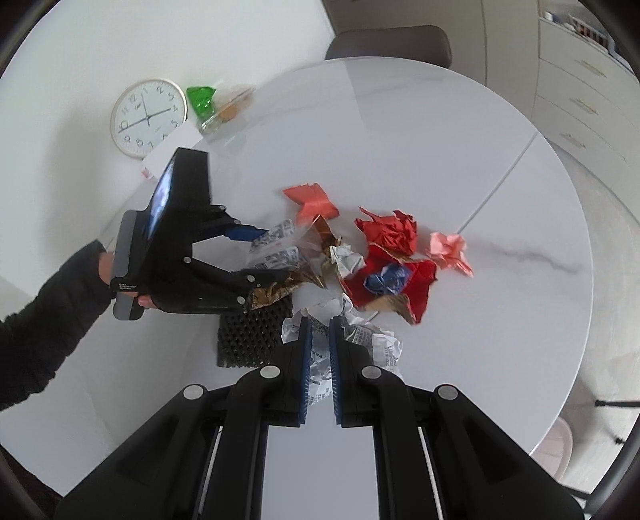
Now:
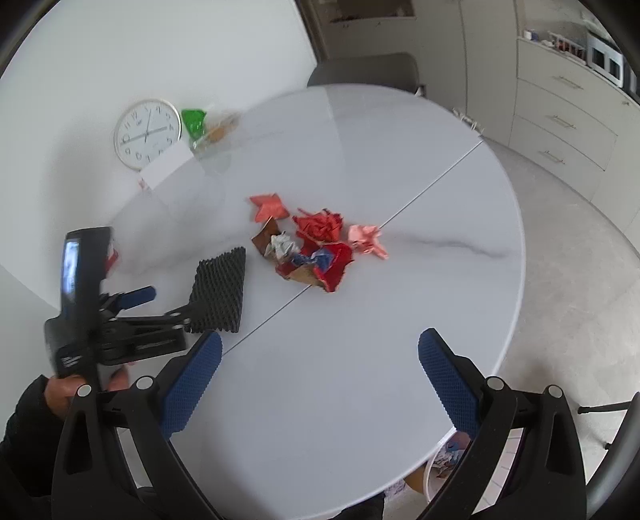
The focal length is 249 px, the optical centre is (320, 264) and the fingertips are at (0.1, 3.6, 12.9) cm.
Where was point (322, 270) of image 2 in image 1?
[406, 298]
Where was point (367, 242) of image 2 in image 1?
[449, 254]
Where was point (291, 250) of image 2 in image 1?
[358, 267]
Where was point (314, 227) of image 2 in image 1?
[387, 235]
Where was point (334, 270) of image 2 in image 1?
[417, 294]
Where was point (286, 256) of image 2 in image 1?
[351, 274]
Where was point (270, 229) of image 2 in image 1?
[319, 232]
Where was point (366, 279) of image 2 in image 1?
[451, 302]
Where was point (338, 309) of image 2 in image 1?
[429, 343]
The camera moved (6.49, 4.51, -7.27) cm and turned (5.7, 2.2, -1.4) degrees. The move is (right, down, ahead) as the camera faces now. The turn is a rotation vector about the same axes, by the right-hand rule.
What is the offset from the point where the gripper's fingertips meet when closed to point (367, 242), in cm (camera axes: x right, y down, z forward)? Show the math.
In image 1: (449, 254)
Lens distortion: too large to triangulate
Estimated depth ≈ 31.1 cm
Right of the camera = (x - centre x) * depth / focal length = (367 - 320) * 31.1 / 249 = 5.9 cm
Down from the camera = (y - centre y) * depth / focal length = (242 - 264) * 31.1 / 249 = -2.7 cm
Offset = (right, down, depth) - fingertips = (5.9, -2.7, 31.1) - (0.1, 3.6, 12.9) = (5.8, -6.3, 18.2) cm
Would closing now pinch that exact spot? no
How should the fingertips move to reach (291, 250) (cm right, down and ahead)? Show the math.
In image 1: (358, 267)
Lens distortion: small
Corrected for the turn = (358, 267) rotated by (-5.7, -2.2, 1.4) degrees = (348, 293)
Disparity in x = 348 - 291 = 57 px
Pixels from centre = 348 - 320 = 28 px
Depth = (focal length * move right - pixels from centre * move ahead) / disparity = (249 * 6.49 - 28 * (-7.27)) / 57 = (1616.01 - (-203.56)) / 57 = 1819.57 / 57 = 31.9 cm
Right of the camera = (x - centre x) * depth / focal length = (291 - 320) * 31.9 / 249 = -3.7 cm
Down from the camera = (y - centre y) * depth / focal length = (250 - 264) * 31.9 / 249 = -1.8 cm
Offset = (right, down, depth) - fingertips = (-3.7, -1.8, 31.9) - (0.1, 3.6, 12.9) = (-3.8, -5.4, 19.0) cm
Would closing now pinch that exact spot? no
